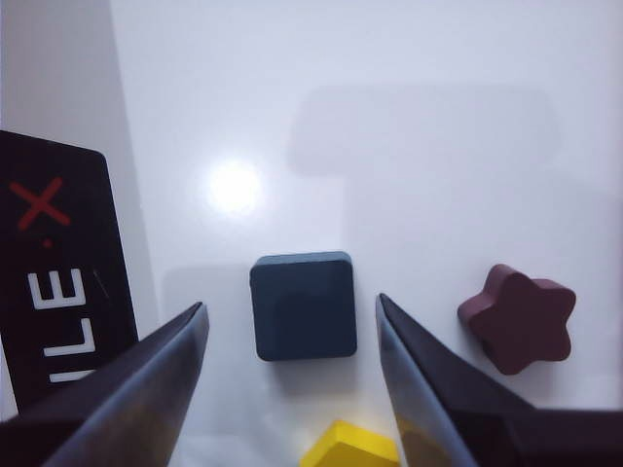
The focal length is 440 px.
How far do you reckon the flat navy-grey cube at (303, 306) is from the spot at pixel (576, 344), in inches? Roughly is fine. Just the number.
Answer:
3
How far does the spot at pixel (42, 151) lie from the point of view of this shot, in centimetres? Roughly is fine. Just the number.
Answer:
18
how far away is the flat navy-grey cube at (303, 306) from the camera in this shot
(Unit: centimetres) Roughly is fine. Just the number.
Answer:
14
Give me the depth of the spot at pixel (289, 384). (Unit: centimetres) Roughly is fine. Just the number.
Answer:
15
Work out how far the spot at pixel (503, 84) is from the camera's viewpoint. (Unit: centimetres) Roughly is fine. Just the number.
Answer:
14
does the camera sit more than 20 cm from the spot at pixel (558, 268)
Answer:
no
